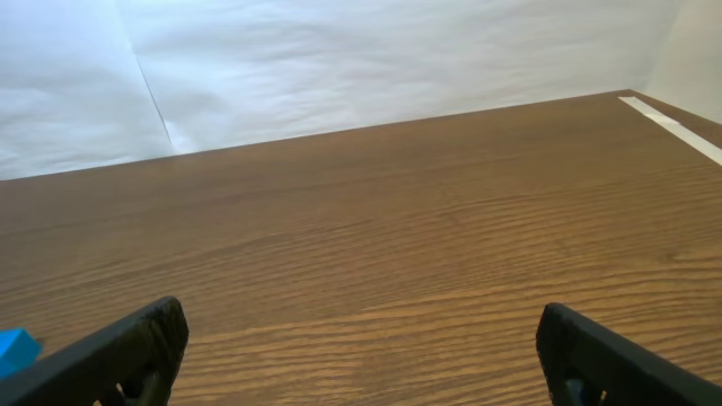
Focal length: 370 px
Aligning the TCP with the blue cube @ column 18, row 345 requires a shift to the left.
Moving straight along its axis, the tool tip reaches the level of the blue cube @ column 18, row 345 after 9.2 cm.
